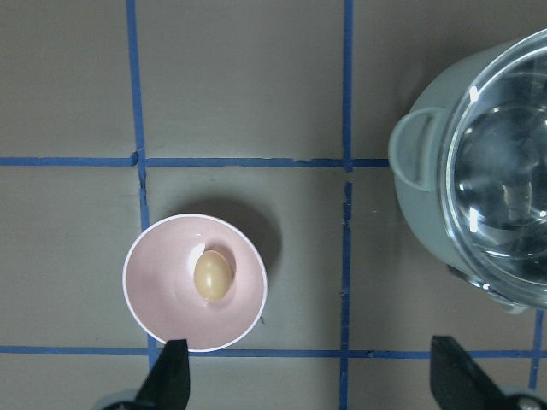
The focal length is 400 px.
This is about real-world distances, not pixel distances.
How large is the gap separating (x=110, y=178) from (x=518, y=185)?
0.454m

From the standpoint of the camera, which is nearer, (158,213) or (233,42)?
(233,42)

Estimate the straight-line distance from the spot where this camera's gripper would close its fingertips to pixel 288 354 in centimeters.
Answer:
36.1

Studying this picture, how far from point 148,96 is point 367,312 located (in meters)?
0.365

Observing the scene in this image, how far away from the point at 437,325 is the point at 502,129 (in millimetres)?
244

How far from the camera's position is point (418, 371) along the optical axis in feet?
1.640

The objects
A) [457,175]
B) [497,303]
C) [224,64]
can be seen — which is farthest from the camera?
[497,303]

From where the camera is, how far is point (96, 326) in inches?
19.48

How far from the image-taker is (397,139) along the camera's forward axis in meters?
0.339

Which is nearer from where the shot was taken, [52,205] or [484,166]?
[484,166]

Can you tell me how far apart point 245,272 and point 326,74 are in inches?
9.61

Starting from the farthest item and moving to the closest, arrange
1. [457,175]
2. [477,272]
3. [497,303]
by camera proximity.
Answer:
[497,303]
[457,175]
[477,272]

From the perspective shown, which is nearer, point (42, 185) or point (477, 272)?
point (477, 272)

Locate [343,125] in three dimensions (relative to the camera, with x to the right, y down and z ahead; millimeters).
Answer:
(77, -92, 454)

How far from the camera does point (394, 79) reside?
1.464 feet

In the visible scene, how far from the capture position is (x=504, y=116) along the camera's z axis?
40.9 centimetres

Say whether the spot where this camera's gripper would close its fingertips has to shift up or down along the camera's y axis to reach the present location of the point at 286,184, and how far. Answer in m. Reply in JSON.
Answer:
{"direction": "up", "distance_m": 0.084}

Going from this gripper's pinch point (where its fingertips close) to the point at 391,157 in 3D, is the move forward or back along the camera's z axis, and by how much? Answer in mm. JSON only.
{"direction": "forward", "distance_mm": 181}

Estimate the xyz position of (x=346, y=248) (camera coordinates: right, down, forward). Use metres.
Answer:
(0.085, 0.051, 0.476)

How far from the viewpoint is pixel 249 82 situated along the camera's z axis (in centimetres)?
44.8

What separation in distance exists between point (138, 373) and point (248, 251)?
0.230 meters

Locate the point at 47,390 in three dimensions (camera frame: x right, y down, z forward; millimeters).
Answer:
(-294, 238, 508)

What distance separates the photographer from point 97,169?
46.5 centimetres

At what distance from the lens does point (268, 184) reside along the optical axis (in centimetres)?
46.6

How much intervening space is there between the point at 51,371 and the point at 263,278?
319 millimetres

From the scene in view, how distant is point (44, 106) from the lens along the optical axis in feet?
1.489

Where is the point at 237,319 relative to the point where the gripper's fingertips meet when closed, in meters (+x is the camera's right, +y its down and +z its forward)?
(-0.056, 0.070, 0.284)
